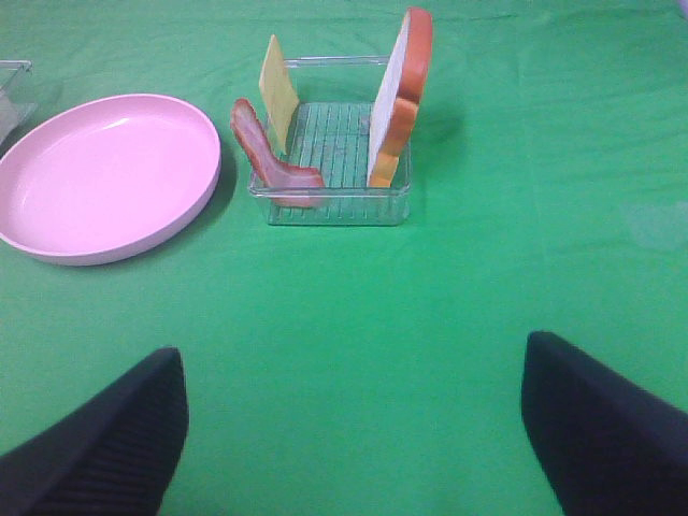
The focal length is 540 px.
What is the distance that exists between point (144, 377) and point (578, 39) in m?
0.650

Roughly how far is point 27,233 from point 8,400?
0.148 metres

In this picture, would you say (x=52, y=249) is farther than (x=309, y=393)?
Yes

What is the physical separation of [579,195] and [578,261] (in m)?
0.074

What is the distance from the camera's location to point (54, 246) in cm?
45.5

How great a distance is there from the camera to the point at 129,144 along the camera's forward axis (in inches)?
21.25

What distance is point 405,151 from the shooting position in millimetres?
475

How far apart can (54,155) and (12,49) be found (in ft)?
0.813

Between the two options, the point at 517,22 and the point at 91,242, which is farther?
the point at 517,22

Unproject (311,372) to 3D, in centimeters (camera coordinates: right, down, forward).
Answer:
(-2.3, 9.4, 37.8)

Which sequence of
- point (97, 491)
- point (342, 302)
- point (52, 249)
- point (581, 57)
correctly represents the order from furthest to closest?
1. point (581, 57)
2. point (52, 249)
3. point (342, 302)
4. point (97, 491)

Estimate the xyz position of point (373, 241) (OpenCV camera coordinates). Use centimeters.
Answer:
(2.5, 0.2, 45.0)

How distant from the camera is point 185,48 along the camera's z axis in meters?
0.655

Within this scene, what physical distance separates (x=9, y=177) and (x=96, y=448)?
19.83 inches

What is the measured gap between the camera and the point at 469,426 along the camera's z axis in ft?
1.136

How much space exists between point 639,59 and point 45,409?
2.116 feet

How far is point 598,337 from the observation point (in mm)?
380

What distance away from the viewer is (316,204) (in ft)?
1.485

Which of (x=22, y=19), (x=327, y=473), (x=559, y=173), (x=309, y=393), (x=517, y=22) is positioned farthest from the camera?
(x=22, y=19)

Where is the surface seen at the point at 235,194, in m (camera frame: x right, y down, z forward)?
(-0.100, -0.041, 0.496)

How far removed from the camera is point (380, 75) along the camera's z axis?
575 mm

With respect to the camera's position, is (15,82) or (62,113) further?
(15,82)

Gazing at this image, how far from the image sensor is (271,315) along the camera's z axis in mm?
409
